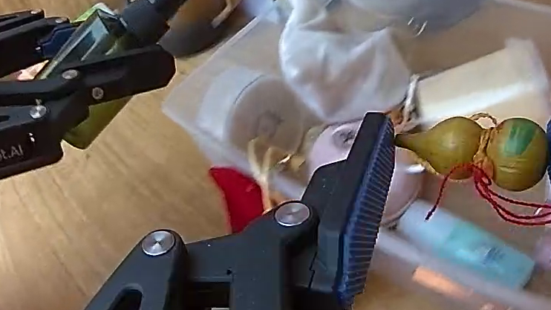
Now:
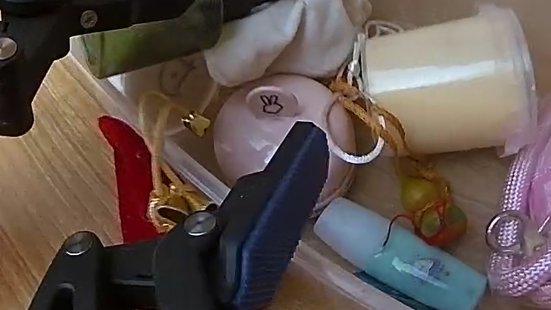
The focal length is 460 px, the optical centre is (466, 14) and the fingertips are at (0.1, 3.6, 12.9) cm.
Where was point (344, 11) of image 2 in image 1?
[400, 58]
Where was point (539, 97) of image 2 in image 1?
out of view
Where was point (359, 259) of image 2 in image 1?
[432, 251]
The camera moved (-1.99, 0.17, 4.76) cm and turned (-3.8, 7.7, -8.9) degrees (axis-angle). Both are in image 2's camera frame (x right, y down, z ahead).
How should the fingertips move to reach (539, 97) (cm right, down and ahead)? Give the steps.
Same point in image 1: out of view, so can't triangulate
Estimated depth ≈ 24.5 cm
Right of the camera = (x − centre x) × depth / focal length = (539 − 466) × 24.5 / 460 = 3.9 cm
Down from the camera = (y − centre y) × depth / focal length = (97 − 14) × 24.5 / 460 = 4.4 cm
Offset = (right, down, depth) − fingertips = (3.9, 4.4, 24.5) − (0.1, 3.6, 12.9) = (3.8, 0.8, 11.6) cm
Would closing now pinch that exact spot? no
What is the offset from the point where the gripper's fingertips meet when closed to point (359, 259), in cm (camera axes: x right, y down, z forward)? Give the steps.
Same point in image 1: (432, 251)
Lens distortion: significant, but it mostly cancels in the depth
With the camera's turn undone = (432, 251) rotated by (3.8, -7.7, 8.9) degrees = (337, 206)
Parallax in y = 206 − 259 = -53 px
Pixels from centre = 206 − 14 = 192 px
Depth = (focal length × move down − pixels from centre × move ahead) / parallax = (460 × 0.17 − 192 × 4.76) / (-53) = (78.2 − 913.92) / (-53) = -835.72 / (-53) = 15.8 cm
Right of the camera ≈ -4.2 cm
Down from the camera ≈ 9.6 cm
Offset = (right, down, depth) − fingertips = (-4.2, 9.6, 15.8) − (0.1, 3.6, 12.9) = (-4.3, 6.0, 2.9) cm
Would closing now pinch that exact spot? no
